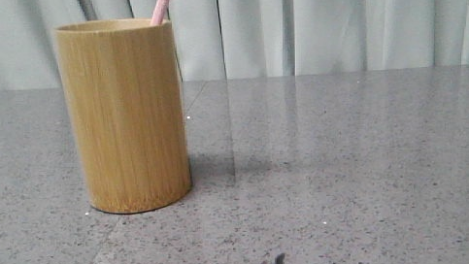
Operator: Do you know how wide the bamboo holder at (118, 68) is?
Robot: 77 mm
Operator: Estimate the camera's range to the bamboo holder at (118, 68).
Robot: 311 mm
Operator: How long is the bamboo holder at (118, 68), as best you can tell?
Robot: 149 mm
